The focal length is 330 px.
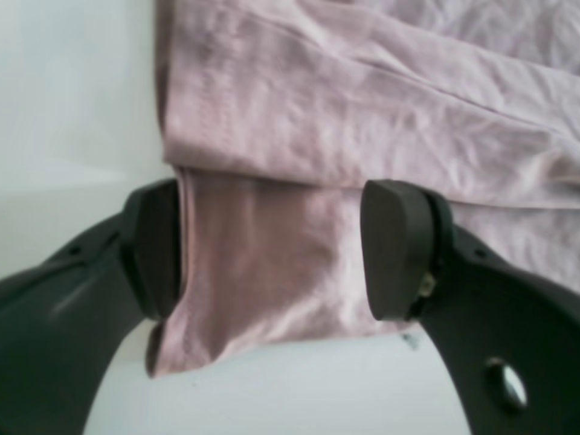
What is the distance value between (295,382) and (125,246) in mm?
108

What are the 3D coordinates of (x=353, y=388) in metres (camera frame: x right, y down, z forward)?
(0.031, 0.083, 0.158)

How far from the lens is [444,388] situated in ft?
0.567

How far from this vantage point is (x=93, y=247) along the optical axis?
76mm

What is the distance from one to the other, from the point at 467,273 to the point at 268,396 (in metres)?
0.113

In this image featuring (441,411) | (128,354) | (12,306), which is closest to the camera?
(12,306)

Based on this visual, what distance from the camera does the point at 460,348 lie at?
75 mm

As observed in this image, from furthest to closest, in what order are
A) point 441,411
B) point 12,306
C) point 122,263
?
point 441,411 → point 122,263 → point 12,306

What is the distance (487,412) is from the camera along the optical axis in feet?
0.224

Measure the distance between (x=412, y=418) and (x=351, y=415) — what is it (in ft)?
0.120

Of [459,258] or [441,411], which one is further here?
[441,411]

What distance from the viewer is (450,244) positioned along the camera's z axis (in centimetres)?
7.6

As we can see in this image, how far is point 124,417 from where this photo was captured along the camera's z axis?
13.2 cm

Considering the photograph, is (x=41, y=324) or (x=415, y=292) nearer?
(x=41, y=324)

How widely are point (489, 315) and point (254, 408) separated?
11.8 cm

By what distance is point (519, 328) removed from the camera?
0.061m

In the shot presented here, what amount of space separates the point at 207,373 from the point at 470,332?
0.107 metres

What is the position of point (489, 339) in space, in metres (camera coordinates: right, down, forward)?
(0.041, 0.025, 0.067)

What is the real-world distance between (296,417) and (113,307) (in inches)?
4.56

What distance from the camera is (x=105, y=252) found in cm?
7.5

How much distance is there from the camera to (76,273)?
0.066m

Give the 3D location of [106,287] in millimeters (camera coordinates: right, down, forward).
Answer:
(-41, 16, 73)

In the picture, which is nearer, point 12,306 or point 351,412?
point 12,306
